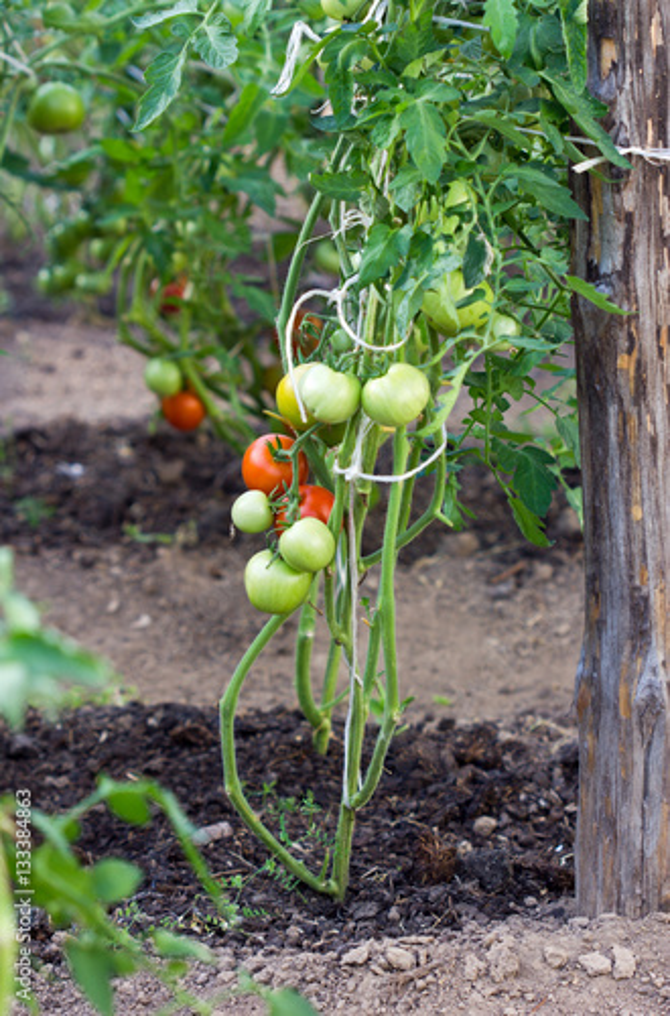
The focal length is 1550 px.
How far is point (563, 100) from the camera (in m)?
1.382
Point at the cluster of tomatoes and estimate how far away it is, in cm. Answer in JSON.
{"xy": [287, 523], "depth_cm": 148.8}
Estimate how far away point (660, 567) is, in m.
1.505
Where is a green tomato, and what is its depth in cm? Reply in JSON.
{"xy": [449, 307], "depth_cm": 142.1}
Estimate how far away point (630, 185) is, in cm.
146.2
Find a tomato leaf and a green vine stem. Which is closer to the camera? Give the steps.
Tomato leaf: at (425, 139), depth ≈ 134.0 cm
Green vine stem: at (232, 763), depth ≈ 156.8 cm
Compare the depths: 134.0 < 156.8
Closer: tomato leaf
